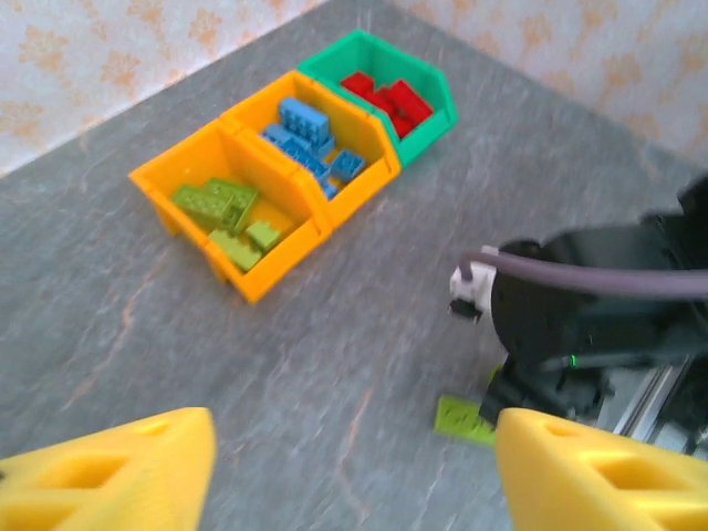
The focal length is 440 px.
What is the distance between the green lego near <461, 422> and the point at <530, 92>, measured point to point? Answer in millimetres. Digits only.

509

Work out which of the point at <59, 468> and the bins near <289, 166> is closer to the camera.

point at <59, 468>

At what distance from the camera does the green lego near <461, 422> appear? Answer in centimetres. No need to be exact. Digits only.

40

